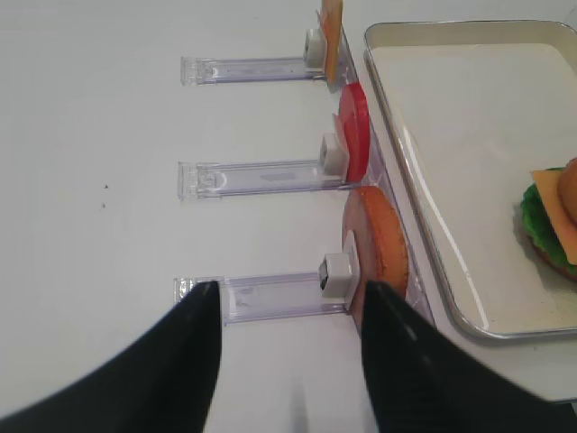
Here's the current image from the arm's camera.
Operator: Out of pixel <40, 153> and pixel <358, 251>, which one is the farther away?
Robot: pixel <40, 153>
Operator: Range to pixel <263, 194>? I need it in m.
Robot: approx. 0.401m
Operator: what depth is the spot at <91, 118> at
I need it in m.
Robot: approx. 0.455m
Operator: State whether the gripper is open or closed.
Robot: Open
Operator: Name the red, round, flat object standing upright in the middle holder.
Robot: It looks like a toy tomato slice.
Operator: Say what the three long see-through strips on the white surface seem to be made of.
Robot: Clear plastic
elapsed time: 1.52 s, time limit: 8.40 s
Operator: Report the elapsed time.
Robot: 1.52 s
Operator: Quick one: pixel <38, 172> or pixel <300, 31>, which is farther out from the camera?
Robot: pixel <300, 31>
